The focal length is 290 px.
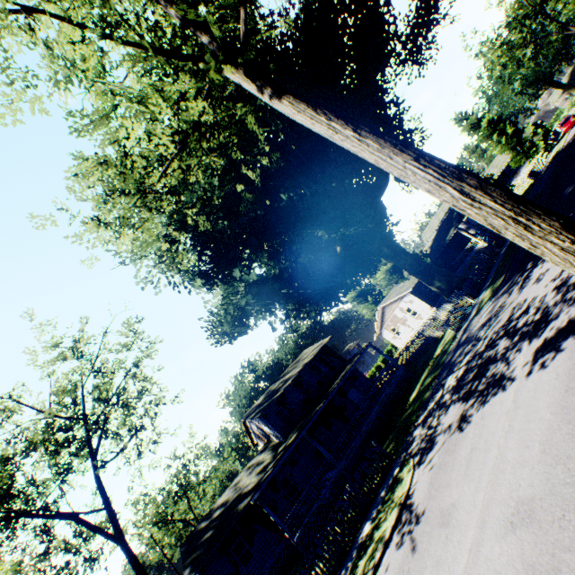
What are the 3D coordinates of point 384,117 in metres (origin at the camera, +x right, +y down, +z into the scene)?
(10.41, -18.36, 31.00)

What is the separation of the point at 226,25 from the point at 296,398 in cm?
2657

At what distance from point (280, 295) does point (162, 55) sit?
1457 cm

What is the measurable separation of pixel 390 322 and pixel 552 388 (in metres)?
35.5

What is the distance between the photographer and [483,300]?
1956cm

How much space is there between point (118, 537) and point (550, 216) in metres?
36.2

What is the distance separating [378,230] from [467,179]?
686 inches

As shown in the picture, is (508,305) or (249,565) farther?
(249,565)

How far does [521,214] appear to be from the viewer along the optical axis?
4.65m

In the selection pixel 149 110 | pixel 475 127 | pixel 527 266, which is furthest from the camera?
pixel 475 127

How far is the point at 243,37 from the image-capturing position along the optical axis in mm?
8039

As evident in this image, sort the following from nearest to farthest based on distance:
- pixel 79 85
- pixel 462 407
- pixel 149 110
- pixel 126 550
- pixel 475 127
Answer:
pixel 149 110 → pixel 79 85 → pixel 462 407 → pixel 126 550 → pixel 475 127

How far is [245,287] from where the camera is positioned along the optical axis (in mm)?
22047

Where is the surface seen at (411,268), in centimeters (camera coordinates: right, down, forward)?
(1114, -174, 2592)

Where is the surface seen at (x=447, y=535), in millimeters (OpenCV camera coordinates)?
(4005, 6181, 7180)

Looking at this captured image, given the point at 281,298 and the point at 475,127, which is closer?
the point at 281,298

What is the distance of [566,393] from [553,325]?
3.51 metres

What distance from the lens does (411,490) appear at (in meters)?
10.5

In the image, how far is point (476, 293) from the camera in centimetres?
2286

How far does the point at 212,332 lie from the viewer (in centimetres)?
2891

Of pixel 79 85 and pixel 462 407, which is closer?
pixel 79 85

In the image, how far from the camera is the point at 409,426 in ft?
52.7

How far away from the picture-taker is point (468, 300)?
23031 mm
